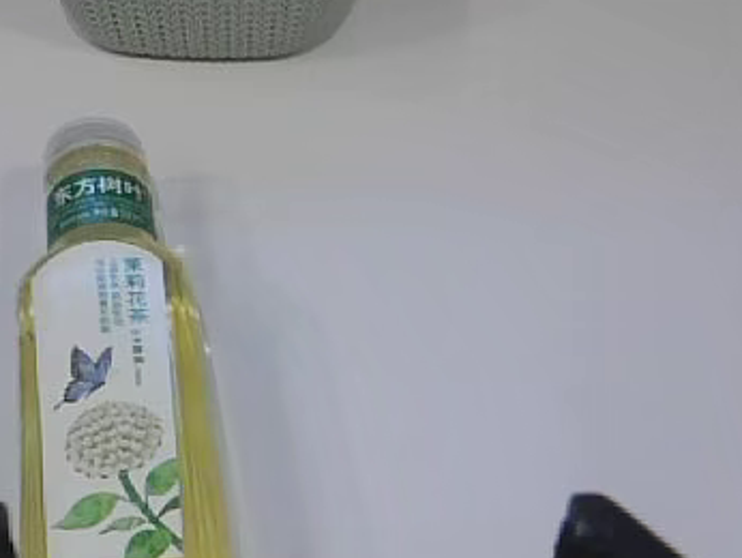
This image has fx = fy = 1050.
Prompt: I want to add a text label beside the bottle at 125,423 on its side away from the gripper. Should it go to the right or left of the bottle at 125,423?
Options: left | right
Response: left

Prompt: In a 180-degree rotated copy of this photo, is the gripper to the right of the bottle at 125,423?
Options: no | yes
Response: no

